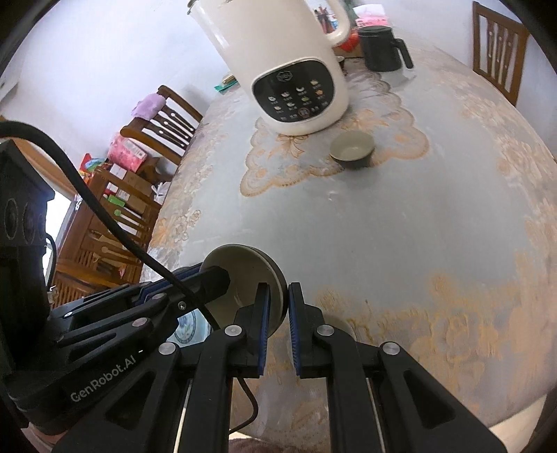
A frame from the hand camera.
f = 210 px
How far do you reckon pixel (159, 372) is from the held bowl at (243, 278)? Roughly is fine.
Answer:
8 cm
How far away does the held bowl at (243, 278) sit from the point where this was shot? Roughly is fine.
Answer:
13 cm
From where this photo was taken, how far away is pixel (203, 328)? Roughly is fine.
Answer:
23 cm
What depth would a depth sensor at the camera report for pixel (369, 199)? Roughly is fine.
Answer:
23 cm
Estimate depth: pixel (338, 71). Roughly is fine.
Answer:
24 cm
